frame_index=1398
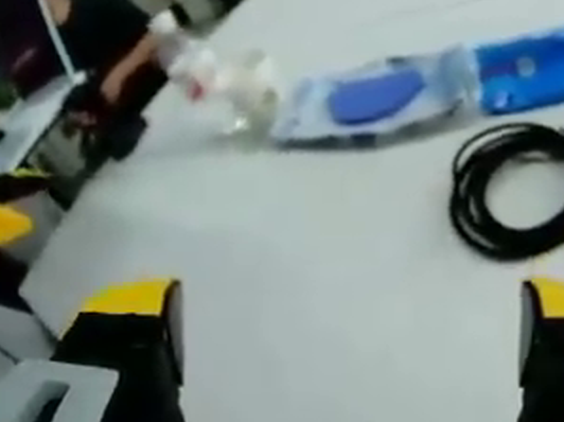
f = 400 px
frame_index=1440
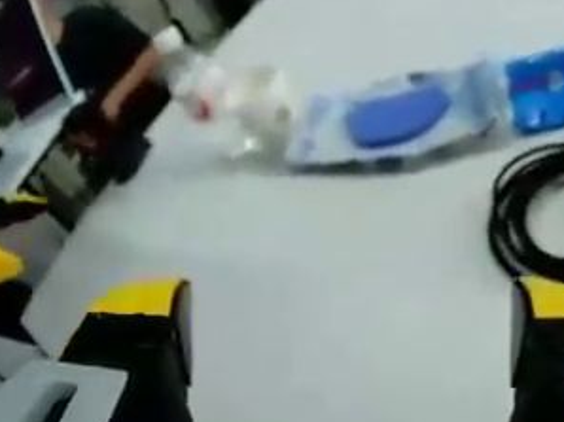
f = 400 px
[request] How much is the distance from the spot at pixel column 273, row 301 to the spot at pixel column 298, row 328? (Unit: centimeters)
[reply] 3.7
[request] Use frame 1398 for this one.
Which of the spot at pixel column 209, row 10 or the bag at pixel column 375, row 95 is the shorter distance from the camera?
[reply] bag at pixel column 375, row 95
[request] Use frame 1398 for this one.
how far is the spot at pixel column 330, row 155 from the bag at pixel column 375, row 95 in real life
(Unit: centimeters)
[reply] 8.0
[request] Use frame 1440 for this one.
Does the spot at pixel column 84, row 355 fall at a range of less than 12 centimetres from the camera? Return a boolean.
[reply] true
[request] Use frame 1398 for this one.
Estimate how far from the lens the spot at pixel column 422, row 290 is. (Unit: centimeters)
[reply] 25.7
